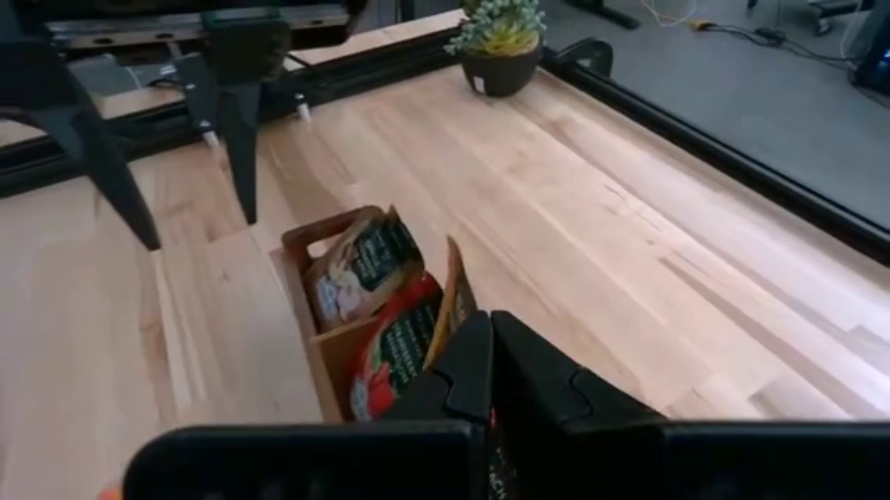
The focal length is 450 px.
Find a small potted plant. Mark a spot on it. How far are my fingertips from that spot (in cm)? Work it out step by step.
Where the fingertips would meet: at (497, 327), depth ~ 10.9 cm
Small potted plant: at (498, 42), depth ~ 50.0 cm
Forward = object depth - fingertip depth = 50.0 - 10.9 = 39.1 cm
Right of the fingertips ~ 3.9 cm
Down from the fingertips ~ -25.1 cm
Straight-line distance = sqrt(forward**2 + right**2 + down**2) = sqrt(39.1**2 + 3.9**2 + (-25.1)**2) = 46.6 cm
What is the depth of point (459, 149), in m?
0.478
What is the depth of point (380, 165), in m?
0.462
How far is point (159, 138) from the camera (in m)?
0.488
